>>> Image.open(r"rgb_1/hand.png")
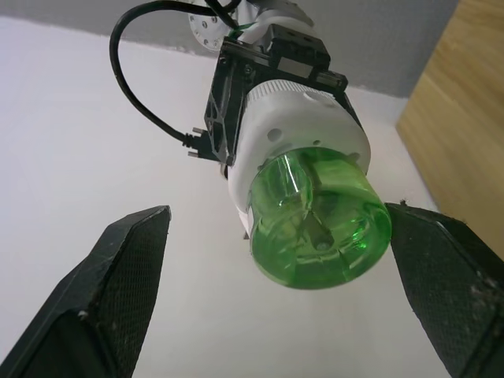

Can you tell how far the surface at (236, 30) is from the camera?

0.211 m

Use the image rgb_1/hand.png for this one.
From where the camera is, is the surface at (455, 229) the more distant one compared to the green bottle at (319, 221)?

no

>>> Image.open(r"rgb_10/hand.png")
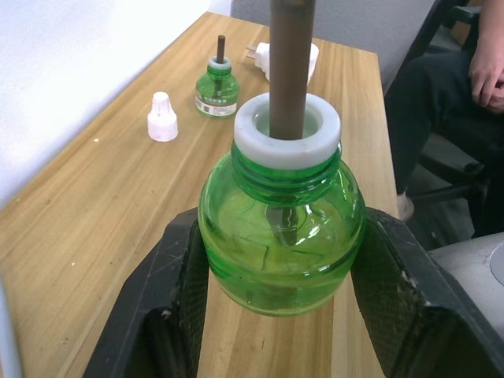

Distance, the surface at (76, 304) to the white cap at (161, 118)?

0.151 m

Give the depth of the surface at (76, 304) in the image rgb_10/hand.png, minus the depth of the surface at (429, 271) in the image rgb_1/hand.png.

0.085 m

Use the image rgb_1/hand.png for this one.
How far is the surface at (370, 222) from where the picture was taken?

0.098 m

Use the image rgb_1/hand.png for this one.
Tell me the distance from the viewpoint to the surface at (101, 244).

0.072 m

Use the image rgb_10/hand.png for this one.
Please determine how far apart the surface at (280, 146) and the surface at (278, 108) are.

0.008 m

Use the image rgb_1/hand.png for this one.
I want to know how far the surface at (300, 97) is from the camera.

0.113 m

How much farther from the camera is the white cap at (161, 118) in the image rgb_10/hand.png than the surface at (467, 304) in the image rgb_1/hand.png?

0.189 m

